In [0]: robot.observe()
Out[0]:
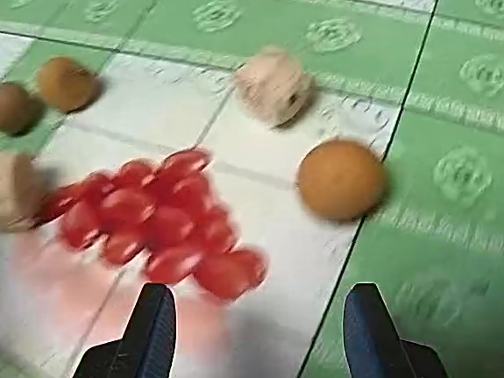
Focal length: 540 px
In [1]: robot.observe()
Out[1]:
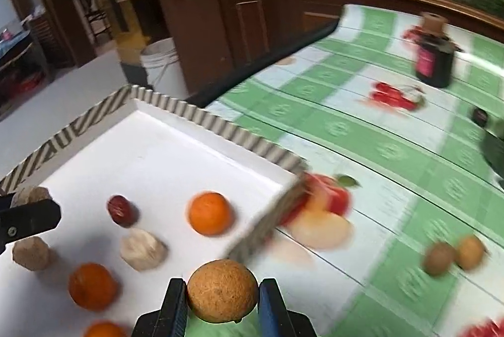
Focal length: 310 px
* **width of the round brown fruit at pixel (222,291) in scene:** 2.7 cm
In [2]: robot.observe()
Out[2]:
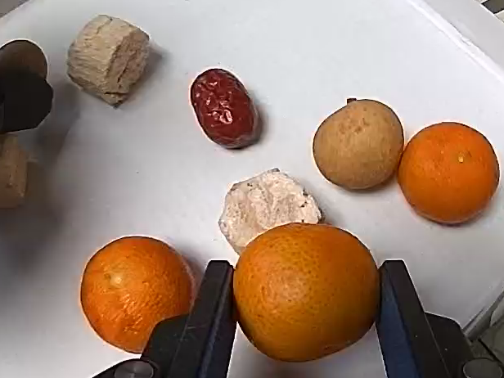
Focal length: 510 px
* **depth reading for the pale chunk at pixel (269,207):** 14.2 cm
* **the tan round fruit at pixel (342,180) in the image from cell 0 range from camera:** 15.8 cm
